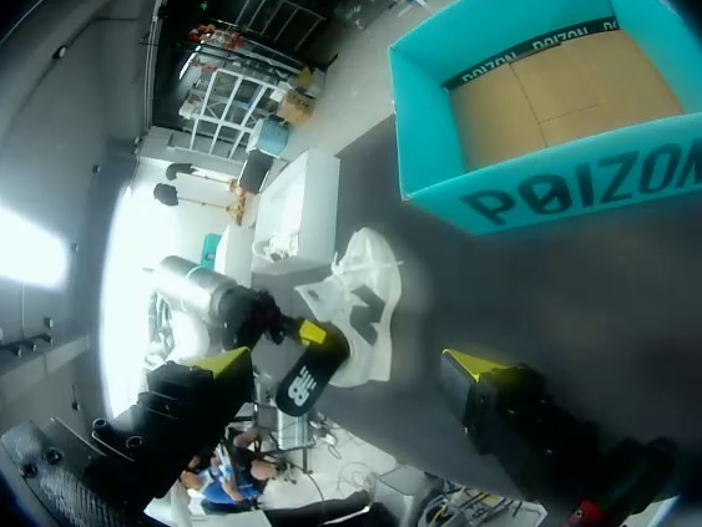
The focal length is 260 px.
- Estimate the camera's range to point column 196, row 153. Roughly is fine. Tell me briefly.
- It's roughly 4044 mm from the lens.
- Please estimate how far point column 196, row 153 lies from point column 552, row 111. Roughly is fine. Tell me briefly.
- ~5312 mm
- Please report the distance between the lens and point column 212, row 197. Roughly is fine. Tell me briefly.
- About 4226 mm from the camera.
